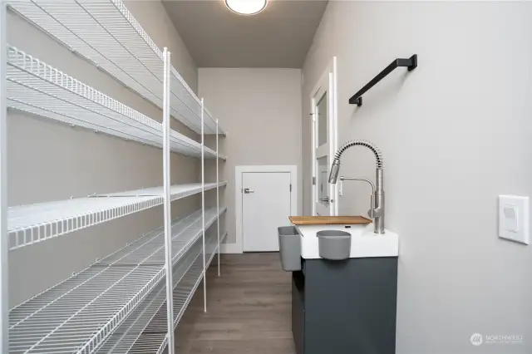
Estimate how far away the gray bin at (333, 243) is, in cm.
109.3
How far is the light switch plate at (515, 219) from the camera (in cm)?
64.4
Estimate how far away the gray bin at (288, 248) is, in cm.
121.0
